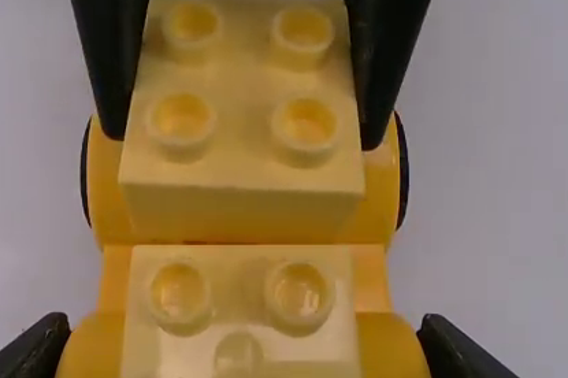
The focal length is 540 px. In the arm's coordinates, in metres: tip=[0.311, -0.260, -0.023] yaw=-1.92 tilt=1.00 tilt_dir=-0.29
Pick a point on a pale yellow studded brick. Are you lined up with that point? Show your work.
Pale yellow studded brick: pixel (238, 318)
Where the gripper would land if lowered straight down: (238, 345)
Error right in the image ≈ 0.002 m
Error up in the image ≈ 0.000 m
Image right, in the arm's axes = (cos(yaw), sin(yaw)) = (cos(-1.92), sin(-1.92)) = (-0.342, -0.940)
Image up, in the arm's axes = (-sin(yaw), cos(yaw)) = (0.940, -0.342)
Move = error right × image right + error up × image up = 0.002 × (-0.342, -0.940) + 0.000 × (0.940, -0.342) = (-0.001, -0.002) m
Goal = tip + move = (0.311, -0.260) + (-0.001, -0.002) = (0.310, -0.262) m
Distance to move = √((-0.001)² + (-0.002)²) = 0.002 m
Lined up (within 0.02 m)? 0.002 < 0.02, so yes
